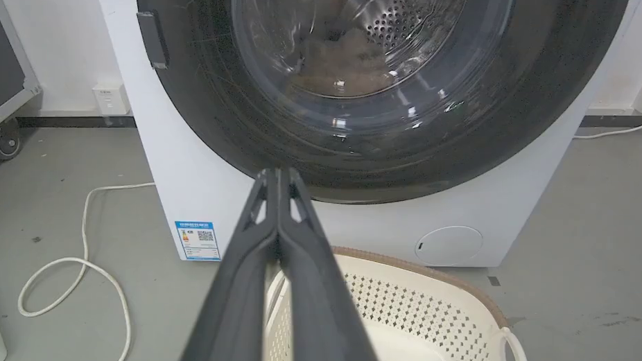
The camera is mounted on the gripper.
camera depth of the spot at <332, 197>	49.3 centimetres.
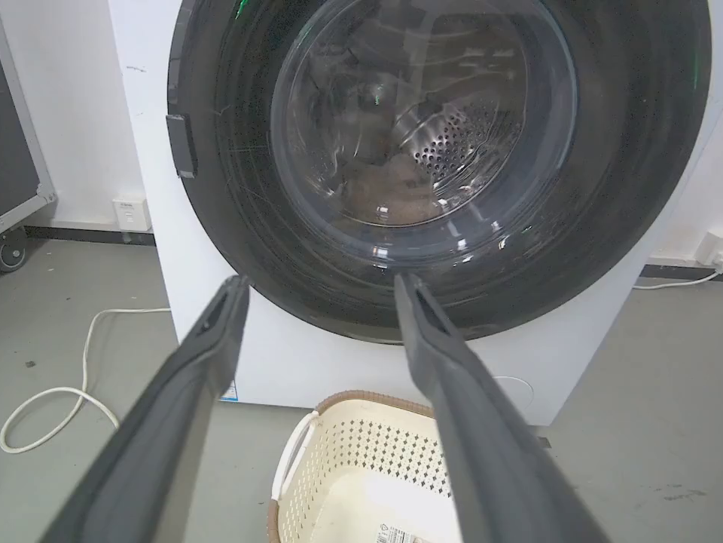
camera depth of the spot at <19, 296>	84.1 centimetres.
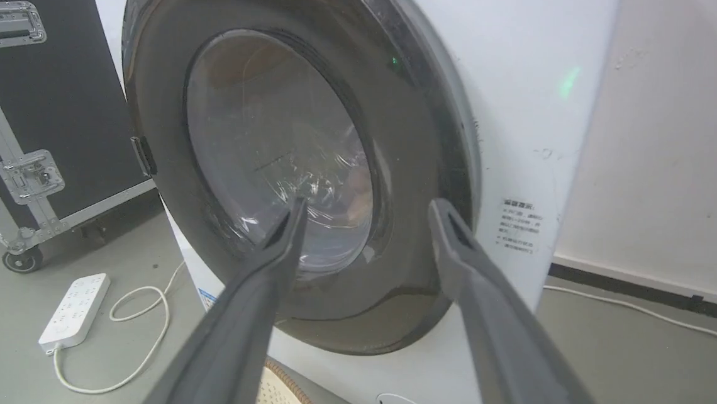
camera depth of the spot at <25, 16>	72.4 centimetres.
